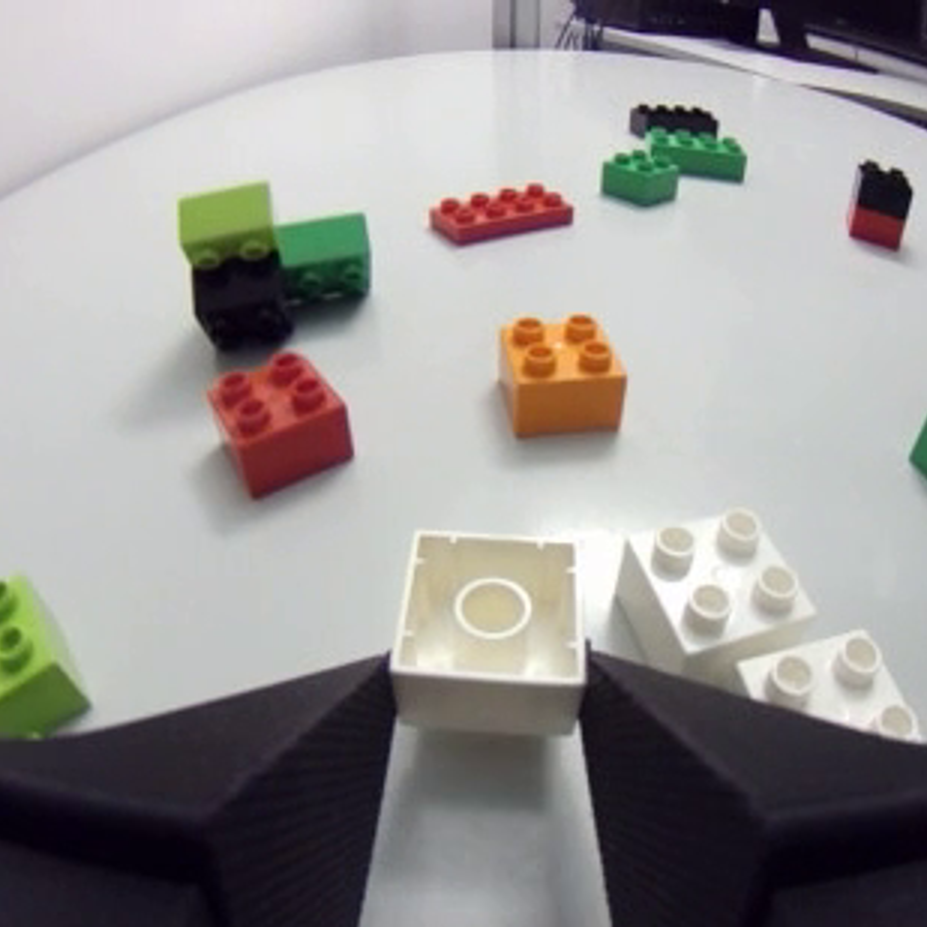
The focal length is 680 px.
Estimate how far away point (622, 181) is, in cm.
33.8
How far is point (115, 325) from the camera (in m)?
0.26
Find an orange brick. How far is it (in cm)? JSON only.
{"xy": [562, 376], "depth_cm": 18.4}
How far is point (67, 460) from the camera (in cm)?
19.1
